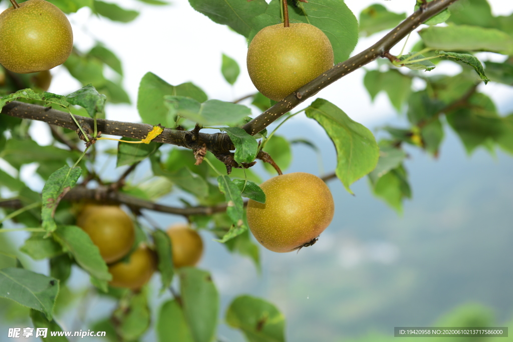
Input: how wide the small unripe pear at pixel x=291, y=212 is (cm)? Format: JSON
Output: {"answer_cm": 5.9}
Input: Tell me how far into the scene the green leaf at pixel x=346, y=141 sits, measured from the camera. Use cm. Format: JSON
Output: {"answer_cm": 39.6}
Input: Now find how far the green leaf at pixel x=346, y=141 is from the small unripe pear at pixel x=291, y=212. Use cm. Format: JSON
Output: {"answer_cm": 7.1}
